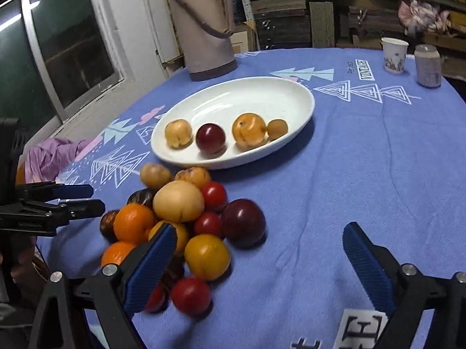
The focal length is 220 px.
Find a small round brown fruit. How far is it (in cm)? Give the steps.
Pixel: (177, 131)
Endpoints: (175, 119), (181, 148)
Size in the image = sqrt((181 - 175)^2 + (148 - 119)^2) = 30 px
Real size: about 4.4 cm
Distance from the camera = focal length * real size / size in the image = 220 * 4.4 / 30 = 32.3 cm
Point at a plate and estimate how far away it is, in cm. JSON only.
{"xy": [273, 97], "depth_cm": 37.4}
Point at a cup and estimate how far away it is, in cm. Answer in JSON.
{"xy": [394, 47], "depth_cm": 38.2}
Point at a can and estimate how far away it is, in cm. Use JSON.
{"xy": [427, 56], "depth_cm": 30.9}
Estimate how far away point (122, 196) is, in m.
0.267
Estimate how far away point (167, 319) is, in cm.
13.3
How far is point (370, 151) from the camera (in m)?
0.244
